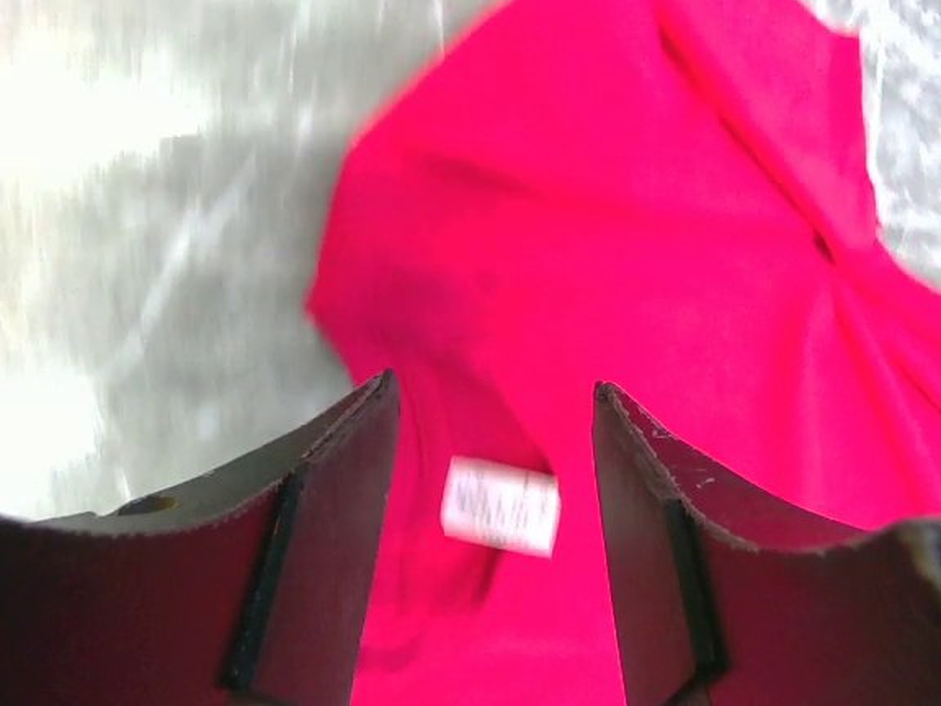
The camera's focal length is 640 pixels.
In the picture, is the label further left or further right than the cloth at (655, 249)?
Left.
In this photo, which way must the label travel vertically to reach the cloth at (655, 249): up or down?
Up.
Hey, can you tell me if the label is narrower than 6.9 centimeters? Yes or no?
Yes.
